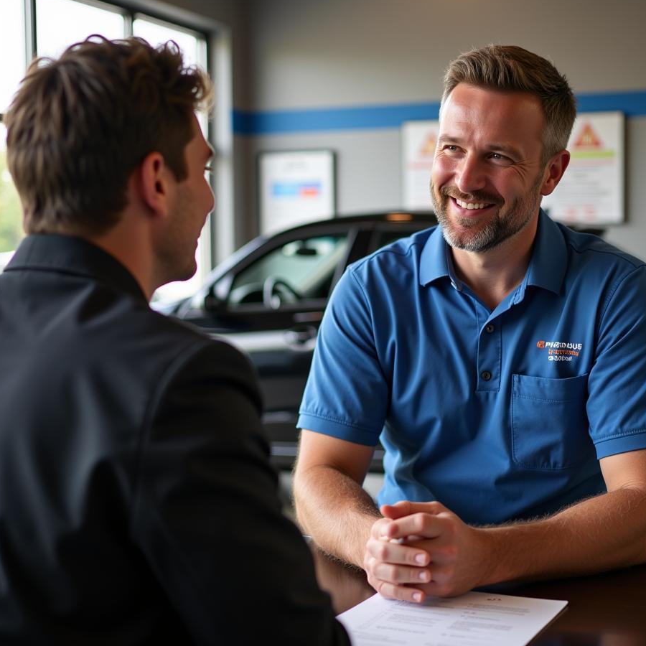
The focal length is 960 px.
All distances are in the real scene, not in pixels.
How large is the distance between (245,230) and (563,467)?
6.90 m

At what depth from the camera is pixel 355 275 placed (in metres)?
1.89

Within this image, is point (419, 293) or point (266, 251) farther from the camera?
point (266, 251)

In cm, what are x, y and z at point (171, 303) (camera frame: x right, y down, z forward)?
(-79, -10, 502)

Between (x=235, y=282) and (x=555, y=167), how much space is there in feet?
9.38

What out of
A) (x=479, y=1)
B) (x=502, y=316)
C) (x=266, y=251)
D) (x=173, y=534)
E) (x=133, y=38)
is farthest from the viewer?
(x=479, y=1)

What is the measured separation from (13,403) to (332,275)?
148 inches

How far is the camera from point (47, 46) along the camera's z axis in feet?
20.6

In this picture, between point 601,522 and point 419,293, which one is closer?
point 601,522

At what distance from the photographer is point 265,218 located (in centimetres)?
839

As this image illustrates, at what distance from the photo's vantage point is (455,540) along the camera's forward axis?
4.20 feet

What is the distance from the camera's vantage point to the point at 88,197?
93 cm

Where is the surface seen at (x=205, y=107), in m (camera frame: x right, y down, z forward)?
(-0.13, -0.24, 1.09)

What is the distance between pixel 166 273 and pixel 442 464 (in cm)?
86

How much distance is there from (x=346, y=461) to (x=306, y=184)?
656 centimetres

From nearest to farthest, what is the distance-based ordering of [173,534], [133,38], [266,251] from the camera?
[173,534]
[133,38]
[266,251]

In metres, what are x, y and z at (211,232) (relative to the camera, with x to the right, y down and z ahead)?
(-0.95, -0.77, 8.19)

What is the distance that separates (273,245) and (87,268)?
12.3 feet

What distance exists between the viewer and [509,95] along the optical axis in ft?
6.01

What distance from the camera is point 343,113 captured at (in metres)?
8.00

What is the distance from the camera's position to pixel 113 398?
2.68ft

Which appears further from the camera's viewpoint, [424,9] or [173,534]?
[424,9]

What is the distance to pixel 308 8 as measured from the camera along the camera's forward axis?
802cm
